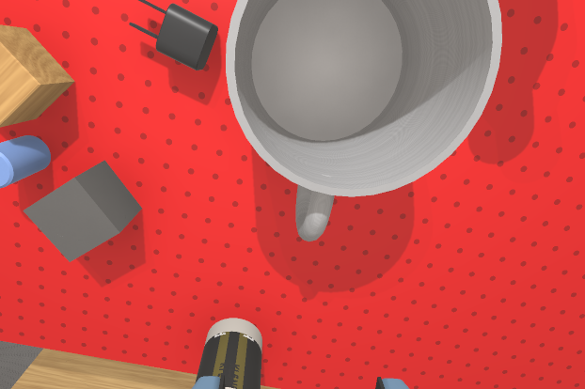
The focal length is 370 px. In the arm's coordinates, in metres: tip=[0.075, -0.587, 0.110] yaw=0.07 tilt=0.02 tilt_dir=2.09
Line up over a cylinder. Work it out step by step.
Cylinder: at (9, 161)
Spot straight below the gripper: (286, 207)
Error right in the image ≈ -0.149 m
Error up in the image ≈ 0.037 m
Image right, in the arm's axes = (cos(yaw), sin(yaw)) = (cos(0.07), sin(0.07)) = (0.998, 0.070)
Image up, in the arm's axes = (-sin(yaw), cos(yaw)) = (-0.070, 0.998)
Move = error right × image right + error up × image up = -0.149 × (0.998, 0.070) + 0.037 × (-0.070, 0.998) = (-0.151, 0.026) m
Target = tip + move = (0.075, -0.587) + (-0.151, 0.026) = (-0.076, -0.561) m
Distance to move = √((-0.151)² + 0.026²) = 0.153 m
Lined up already (within 0.02 m)? 0.153 ≥ 0.02, so no
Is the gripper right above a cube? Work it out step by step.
Cube: at (6, 74)
Spot straight below the gripper: (286, 207)
Error right in the image ≈ -0.141 m
Error up in the image ≈ 0.080 m
Image right, in the arm's axes = (cos(yaw), sin(yaw)) = (cos(0.07), sin(0.07)) = (0.998, 0.070)
Image up, in the arm's axes = (-sin(yaw), cos(yaw)) = (-0.070, 0.998)
Move = error right × image right + error up × image up = -0.141 × (0.998, 0.070) + 0.080 × (-0.070, 0.998) = (-0.146, 0.070) m
Target = tip + move = (0.075, -0.587) + (-0.146, 0.070) = (-0.071, -0.517) m
Distance to move = √((-0.146)² + 0.070²) = 0.162 m
Lined up (within 0.02 m)? 0.162 ≥ 0.02, so no
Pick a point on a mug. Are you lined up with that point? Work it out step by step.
Mug: at (360, 70)
Spot straight below the gripper: (286, 207)
Error right in the image ≈ 0.038 m
Error up in the image ≈ 0.086 m
Image right, in the arm's axes = (cos(yaw), sin(yaw)) = (cos(0.07), sin(0.07)) = (0.998, 0.070)
Image up, in the arm's axes = (-sin(yaw), cos(yaw)) = (-0.070, 0.998)
Move = error right × image right + error up × image up = 0.038 × (0.998, 0.070) + 0.086 × (-0.070, 0.998) = (0.032, 0.088) m
Target = tip + move = (0.075, -0.587) + (0.032, 0.088) = (0.107, -0.499) m
Distance to move = √(0.032² + 0.088²) = 0.094 m
Lined up (within 0.02 m)? 0.094 ≥ 0.02, so no
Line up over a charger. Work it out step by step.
Charger: at (183, 36)
Spot straight below the gripper: (286, 207)
Error right in the image ≈ -0.055 m
Error up in the image ≈ 0.100 m
Image right, in the arm's axes = (cos(yaw), sin(yaw)) = (cos(0.07), sin(0.07)) = (0.998, 0.070)
Image up, in the arm's axes = (-sin(yaw), cos(yaw)) = (-0.070, 0.998)
Move = error right × image right + error up × image up = -0.055 × (0.998, 0.070) + 0.100 × (-0.070, 0.998) = (-0.062, 0.096) m
Target = tip + move = (0.075, -0.587) + (-0.062, 0.096) = (0.013, -0.491) m
Distance to move = √((-0.062)² + 0.096²) = 0.114 m
Lined up already (within 0.02 m)? 0.114 ≥ 0.02, so no
